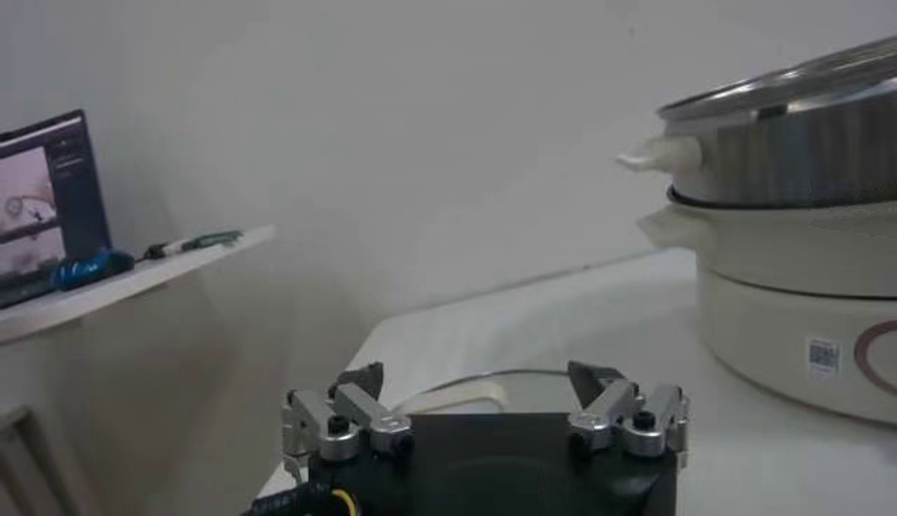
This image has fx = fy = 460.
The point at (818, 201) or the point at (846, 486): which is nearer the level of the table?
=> point at (846, 486)
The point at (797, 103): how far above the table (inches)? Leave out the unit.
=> 8.2
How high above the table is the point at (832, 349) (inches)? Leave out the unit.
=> 2.2
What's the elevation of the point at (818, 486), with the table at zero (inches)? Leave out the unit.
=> 0.0
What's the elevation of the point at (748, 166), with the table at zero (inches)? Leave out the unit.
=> 6.9
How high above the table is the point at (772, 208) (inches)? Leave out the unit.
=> 5.8
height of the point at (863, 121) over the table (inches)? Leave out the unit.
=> 7.6
